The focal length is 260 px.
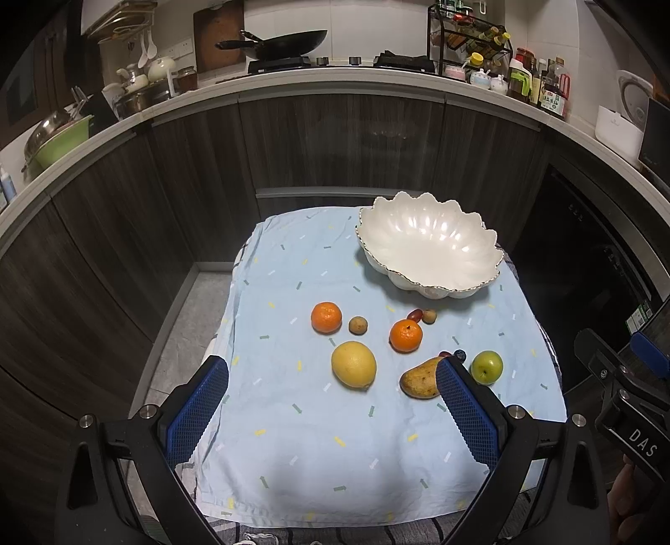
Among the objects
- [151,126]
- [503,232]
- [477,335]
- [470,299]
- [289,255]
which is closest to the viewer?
[477,335]

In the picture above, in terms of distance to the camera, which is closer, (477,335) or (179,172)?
(477,335)

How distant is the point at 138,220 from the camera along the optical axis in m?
0.67

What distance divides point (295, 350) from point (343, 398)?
0.10m

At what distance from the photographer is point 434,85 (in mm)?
482

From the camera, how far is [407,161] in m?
0.69

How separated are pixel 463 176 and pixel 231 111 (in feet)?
2.43

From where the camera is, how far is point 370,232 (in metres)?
0.49

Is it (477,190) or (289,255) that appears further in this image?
(477,190)

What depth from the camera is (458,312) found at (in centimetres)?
39.5

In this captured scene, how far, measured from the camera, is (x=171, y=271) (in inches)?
35.72

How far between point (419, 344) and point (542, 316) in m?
0.66

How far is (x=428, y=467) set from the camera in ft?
0.78

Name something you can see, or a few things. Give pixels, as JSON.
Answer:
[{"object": "gas hob", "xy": [279, 65]}]

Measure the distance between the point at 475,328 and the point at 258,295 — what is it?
365 mm

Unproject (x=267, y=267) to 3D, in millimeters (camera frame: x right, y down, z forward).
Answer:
(-119, -33, 468)

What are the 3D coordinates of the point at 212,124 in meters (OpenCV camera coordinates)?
(-0.363, -0.490, 0.612)

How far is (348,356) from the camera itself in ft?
0.99
